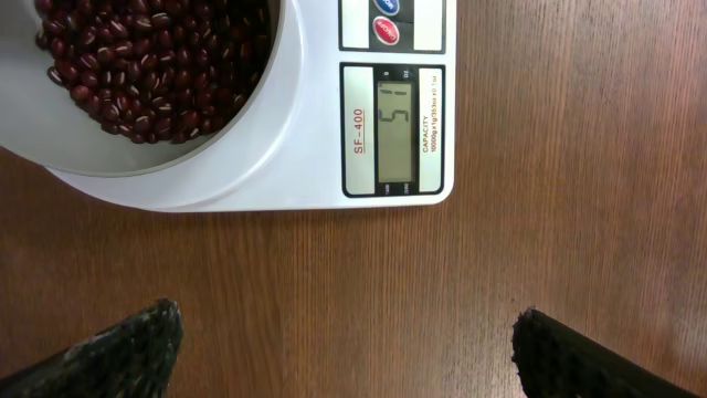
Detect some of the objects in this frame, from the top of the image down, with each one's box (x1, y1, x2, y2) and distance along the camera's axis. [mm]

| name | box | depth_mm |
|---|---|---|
| white digital kitchen scale | [52, 0, 456, 212] | 184 |
| white bowl | [0, 0, 239, 177] | 137 |
| red bean | [151, 12, 172, 29] | 148 |
| red bean | [108, 20, 129, 39] | 148 |
| red bean | [172, 24, 187, 44] | 150 |
| red bean | [35, 30, 50, 50] | 149 |
| red bean | [157, 30, 173, 49] | 150 |
| red bean | [134, 38, 152, 57] | 149 |
| red bean | [50, 38, 67, 59] | 149 |
| red bean | [115, 40, 134, 57] | 149 |
| red bean | [97, 46, 116, 64] | 148 |
| red bean | [140, 53, 158, 71] | 150 |
| red bean | [56, 61, 78, 82] | 150 |
| red bean | [48, 66, 64, 86] | 149 |
| red bean | [80, 71, 99, 88] | 150 |
| red bean | [71, 85, 92, 102] | 151 |
| red bean | [182, 109, 201, 128] | 154 |
| red bean | [134, 116, 152, 134] | 153 |

